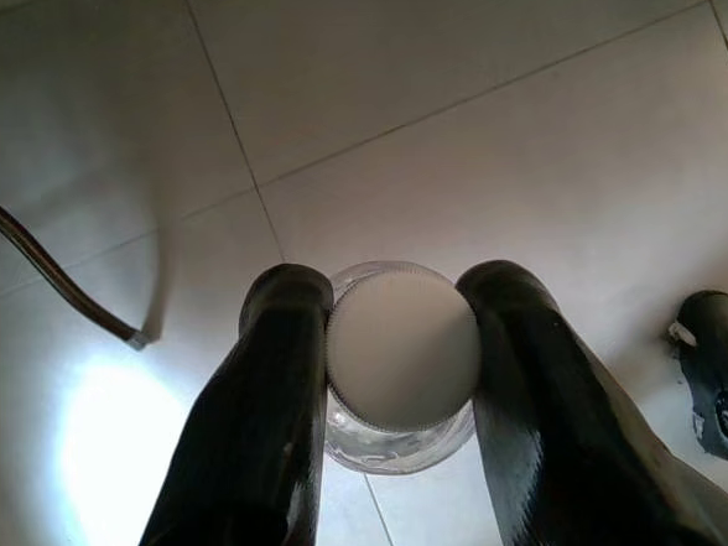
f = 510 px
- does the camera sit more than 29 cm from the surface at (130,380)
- yes
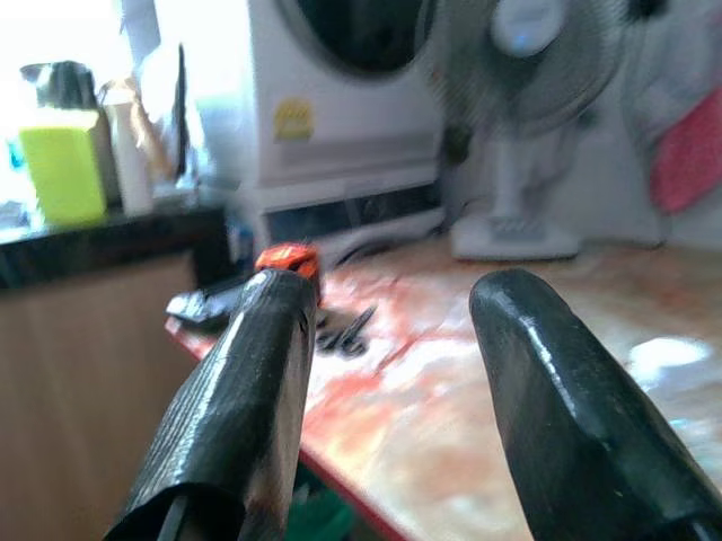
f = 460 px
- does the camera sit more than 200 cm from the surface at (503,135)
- no
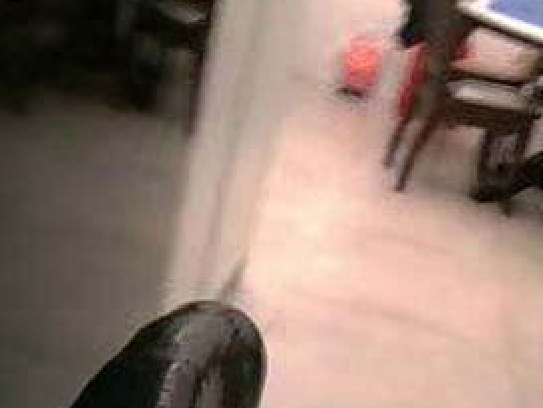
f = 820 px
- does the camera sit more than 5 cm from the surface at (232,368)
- yes
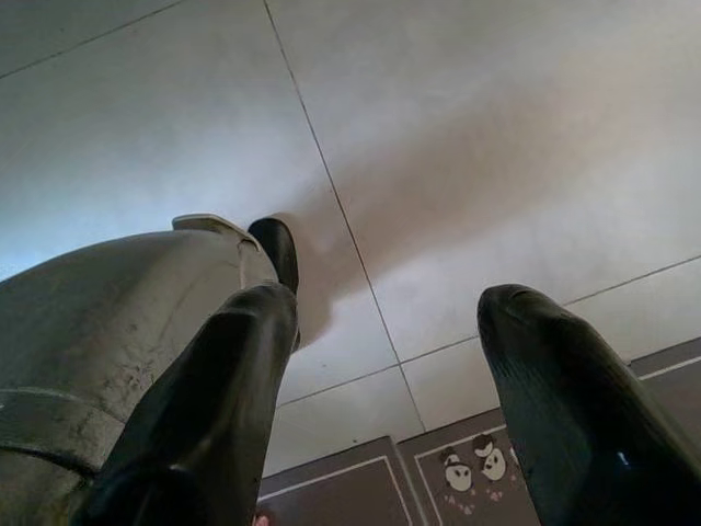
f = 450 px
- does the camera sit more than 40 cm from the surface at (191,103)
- yes
